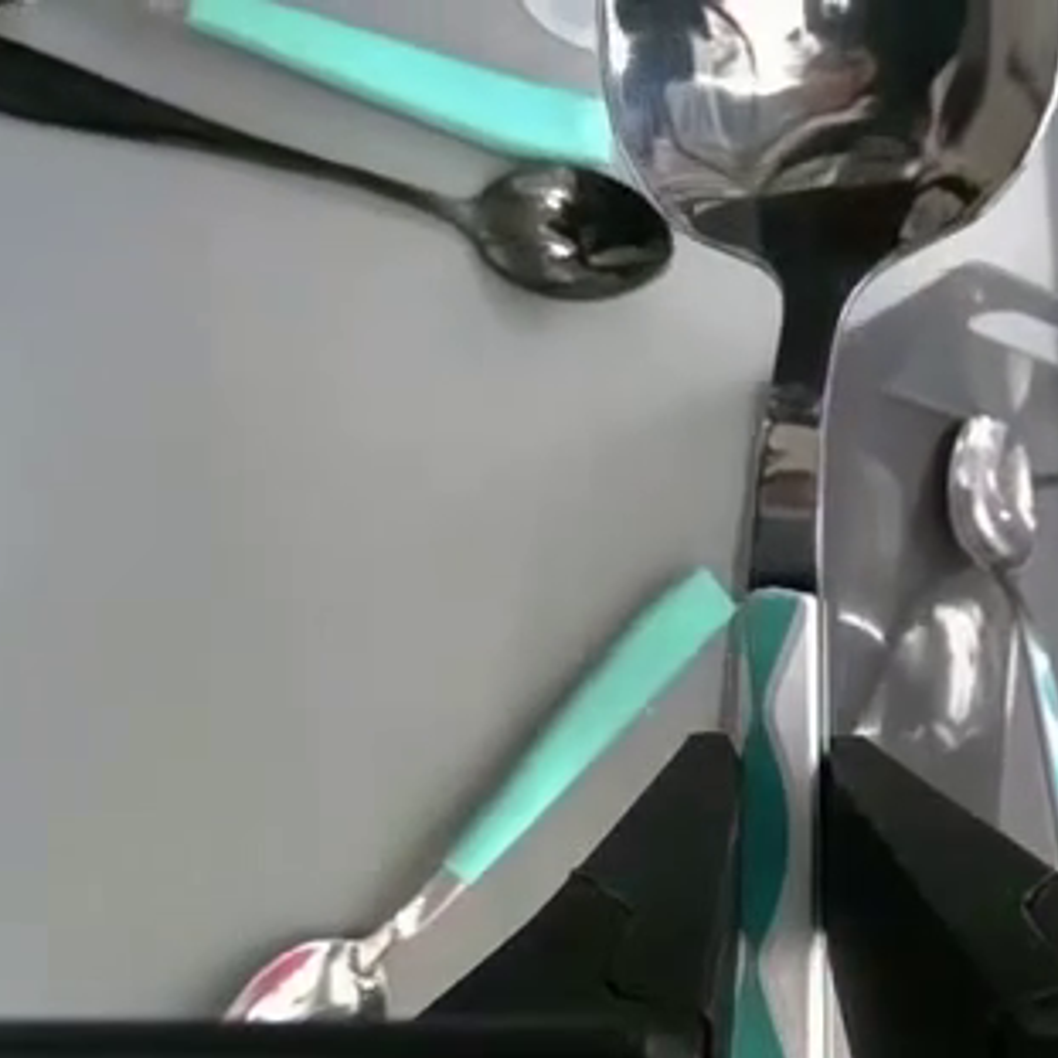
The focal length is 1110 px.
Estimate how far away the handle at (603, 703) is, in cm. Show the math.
Real span ≈ 10.9 cm
Opposite edges: (450, 868), (717, 582)
Span in pixels = √((717 − 450)² + (868 − 582)²) = 391 px
Distance from the camera = focal length × real span / span in pixels = 1110 × 10.9 / 391 = 30.9 cm
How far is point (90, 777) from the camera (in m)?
0.247
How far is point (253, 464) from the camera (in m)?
0.269
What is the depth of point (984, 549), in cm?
37.3
